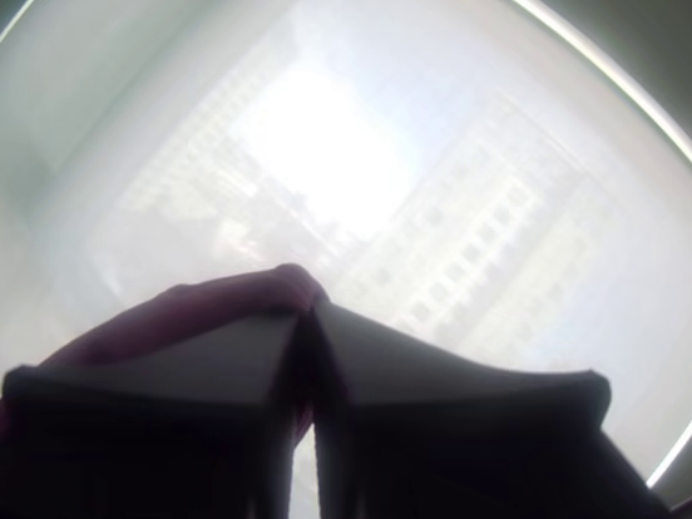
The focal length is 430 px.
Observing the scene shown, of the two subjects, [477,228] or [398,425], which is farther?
[477,228]

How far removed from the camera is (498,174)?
69.2 centimetres

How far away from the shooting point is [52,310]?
740 millimetres

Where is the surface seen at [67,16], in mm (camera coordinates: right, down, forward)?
(-682, -576, 766)

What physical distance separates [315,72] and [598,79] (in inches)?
21.88

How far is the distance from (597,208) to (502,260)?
21.1 cm

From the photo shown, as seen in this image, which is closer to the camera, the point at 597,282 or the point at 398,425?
the point at 398,425

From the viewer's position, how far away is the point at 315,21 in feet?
2.367

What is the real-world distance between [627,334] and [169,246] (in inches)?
33.63

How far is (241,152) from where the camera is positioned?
2.369ft

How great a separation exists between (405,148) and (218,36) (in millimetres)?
428

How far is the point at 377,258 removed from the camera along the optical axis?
2.298 ft

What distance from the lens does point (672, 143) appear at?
66.6 cm

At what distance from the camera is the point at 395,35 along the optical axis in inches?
27.95

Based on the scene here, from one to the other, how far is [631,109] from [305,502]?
961 mm

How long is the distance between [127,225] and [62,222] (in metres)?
0.171

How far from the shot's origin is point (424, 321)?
0.694 metres

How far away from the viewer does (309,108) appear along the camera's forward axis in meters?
0.717

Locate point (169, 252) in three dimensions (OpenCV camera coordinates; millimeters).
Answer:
(-313, -7, 726)

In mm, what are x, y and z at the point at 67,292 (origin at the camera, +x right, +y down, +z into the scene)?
(-556, 86, 738)

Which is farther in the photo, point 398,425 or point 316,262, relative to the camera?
point 316,262
